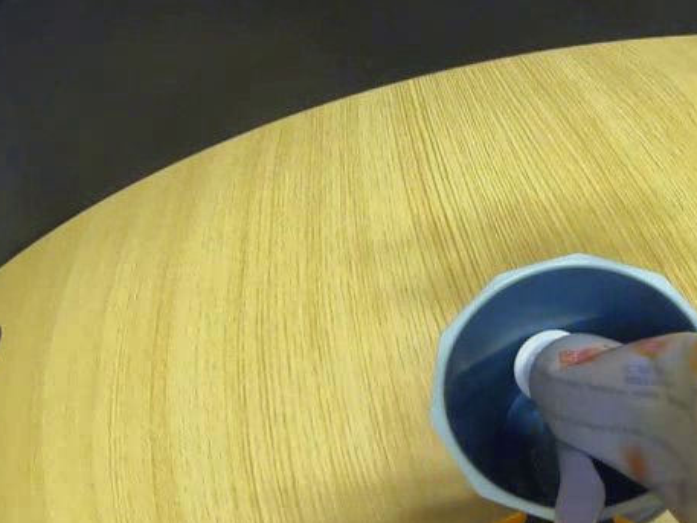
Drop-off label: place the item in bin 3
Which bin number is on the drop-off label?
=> Bin 3
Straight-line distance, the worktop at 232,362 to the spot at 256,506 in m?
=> around 0.125 metres
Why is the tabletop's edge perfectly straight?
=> It isn't straight; the visible edge of the tabletop is curved.
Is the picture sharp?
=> Not very; it looks somewhat soft, though the wood grain is still visible.
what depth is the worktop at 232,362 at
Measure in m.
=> around 0.378 metres
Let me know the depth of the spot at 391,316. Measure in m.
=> around 0.340 metres
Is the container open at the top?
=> Yes, its top is open and you can see inside it.
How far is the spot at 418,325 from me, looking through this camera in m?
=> around 0.326 metres
